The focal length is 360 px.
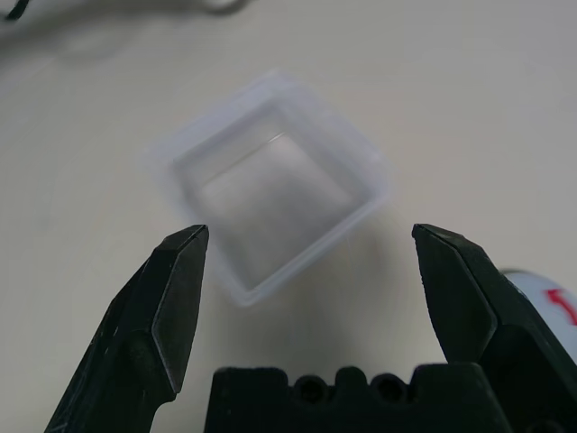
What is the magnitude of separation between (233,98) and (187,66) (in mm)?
57

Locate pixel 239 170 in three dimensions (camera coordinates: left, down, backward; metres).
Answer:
(0.026, -0.027, -0.212)

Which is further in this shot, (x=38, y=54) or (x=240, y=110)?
(x=38, y=54)

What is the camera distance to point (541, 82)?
0.678ft

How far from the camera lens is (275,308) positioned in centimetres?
17.2

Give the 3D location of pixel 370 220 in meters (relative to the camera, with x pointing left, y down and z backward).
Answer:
(-0.045, 0.002, -0.186)

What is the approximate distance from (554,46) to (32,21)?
1.427ft

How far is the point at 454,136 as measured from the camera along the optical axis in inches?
7.87

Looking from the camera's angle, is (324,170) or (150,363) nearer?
(150,363)

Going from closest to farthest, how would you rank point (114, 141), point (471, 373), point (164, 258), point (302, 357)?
point (471, 373) → point (164, 258) → point (302, 357) → point (114, 141)

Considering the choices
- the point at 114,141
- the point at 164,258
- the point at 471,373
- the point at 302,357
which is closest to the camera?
the point at 471,373

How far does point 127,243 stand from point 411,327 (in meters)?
0.150

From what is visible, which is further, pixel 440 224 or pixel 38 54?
pixel 38 54

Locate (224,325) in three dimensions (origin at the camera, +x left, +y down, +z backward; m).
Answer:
(0.028, 0.052, -0.169)

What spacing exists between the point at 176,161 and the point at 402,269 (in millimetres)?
131

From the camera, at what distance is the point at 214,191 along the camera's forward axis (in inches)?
8.14

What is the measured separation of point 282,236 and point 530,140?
0.469ft

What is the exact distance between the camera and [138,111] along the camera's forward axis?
0.246 m

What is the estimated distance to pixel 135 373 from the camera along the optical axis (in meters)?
0.074

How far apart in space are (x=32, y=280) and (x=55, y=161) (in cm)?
8.4

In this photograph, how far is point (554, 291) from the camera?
0.145 m

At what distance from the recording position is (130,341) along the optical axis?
0.072 meters

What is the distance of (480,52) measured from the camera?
22.7 centimetres
